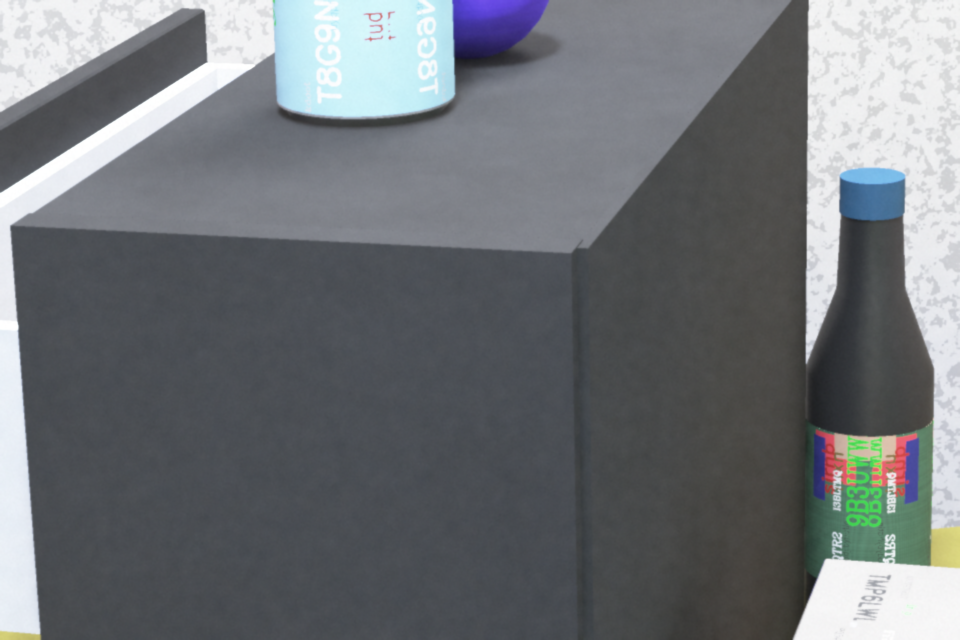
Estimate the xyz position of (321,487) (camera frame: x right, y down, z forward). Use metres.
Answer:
(-0.051, 0.054, 0.973)

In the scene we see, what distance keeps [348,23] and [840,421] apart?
15.92 inches

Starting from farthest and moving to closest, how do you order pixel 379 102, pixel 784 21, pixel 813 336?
1. pixel 813 336
2. pixel 784 21
3. pixel 379 102

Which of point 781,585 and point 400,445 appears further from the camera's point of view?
point 781,585

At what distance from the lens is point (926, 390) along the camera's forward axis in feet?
4.56

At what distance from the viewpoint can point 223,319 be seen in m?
0.96

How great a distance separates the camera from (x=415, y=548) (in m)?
0.97

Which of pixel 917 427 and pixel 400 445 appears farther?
pixel 917 427

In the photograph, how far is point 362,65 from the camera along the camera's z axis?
3.550ft

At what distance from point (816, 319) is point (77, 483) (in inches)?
33.71

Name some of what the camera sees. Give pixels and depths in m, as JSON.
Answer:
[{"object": "bottle", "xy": [869, 395], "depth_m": 1.377}]

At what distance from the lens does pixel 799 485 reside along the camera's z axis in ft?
4.57

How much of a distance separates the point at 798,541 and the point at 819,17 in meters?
0.43

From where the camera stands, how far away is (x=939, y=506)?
72.17 inches

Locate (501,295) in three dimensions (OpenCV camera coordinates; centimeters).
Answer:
(0.7, -0.8, 93.7)

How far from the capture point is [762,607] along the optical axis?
1306mm

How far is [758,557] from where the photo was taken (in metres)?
1.29

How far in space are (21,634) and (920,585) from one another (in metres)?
0.53
